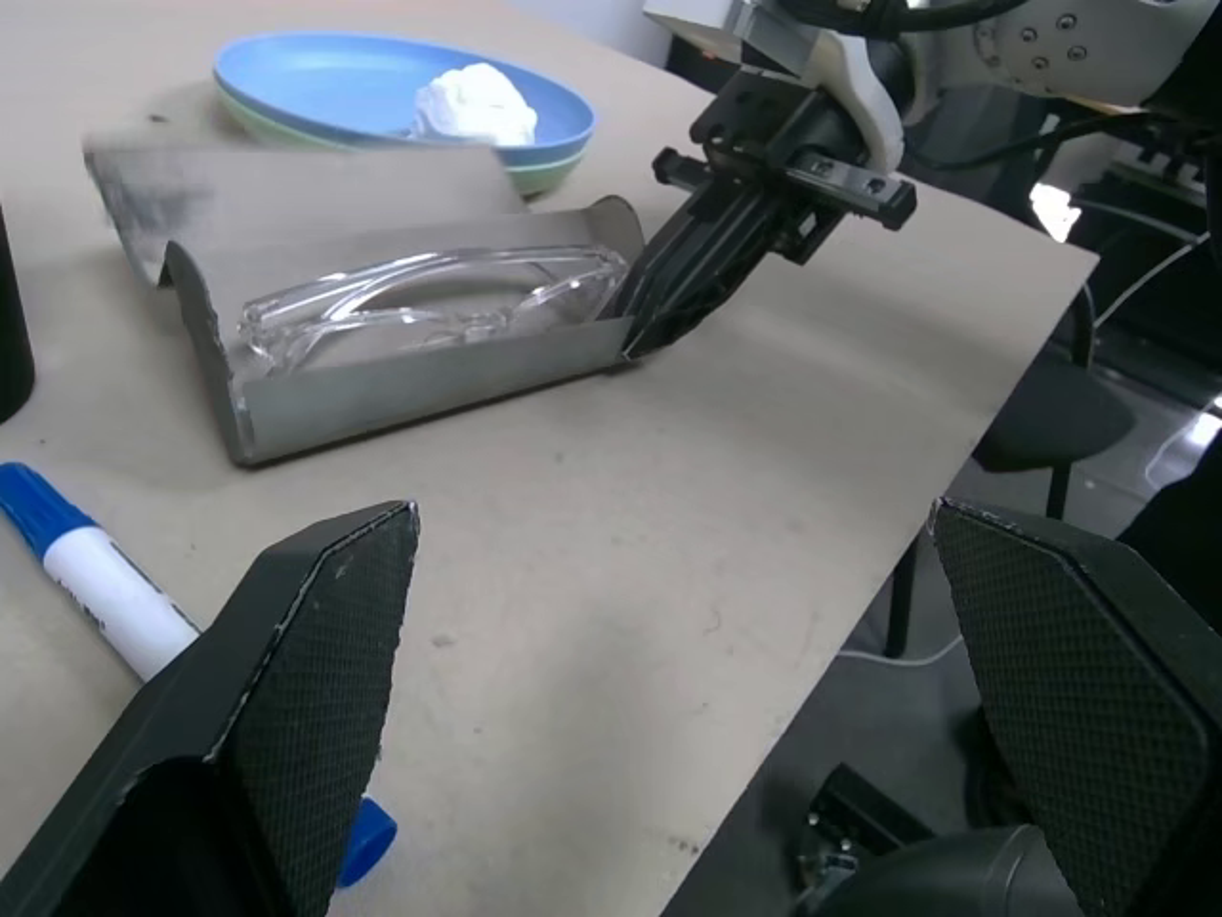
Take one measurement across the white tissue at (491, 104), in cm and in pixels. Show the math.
Physical span ≈ 5.7 cm
Endpoints: (417, 94), (534, 110)
Span in pixels = √((534 - 417)² + (110 - 94)²) = 118 px
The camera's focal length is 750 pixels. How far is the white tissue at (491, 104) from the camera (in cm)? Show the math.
Distance from the camera = focal length × physical span / span in pixels = 750 × 5.7 / 118 = 36.2 cm
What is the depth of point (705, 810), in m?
0.135
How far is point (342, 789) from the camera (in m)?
0.078
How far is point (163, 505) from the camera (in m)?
0.158
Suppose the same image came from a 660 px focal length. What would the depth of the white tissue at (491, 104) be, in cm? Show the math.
Distance from the camera = focal length × physical span / span in pixels = 660 × 5.7 / 118 = 31.9 cm
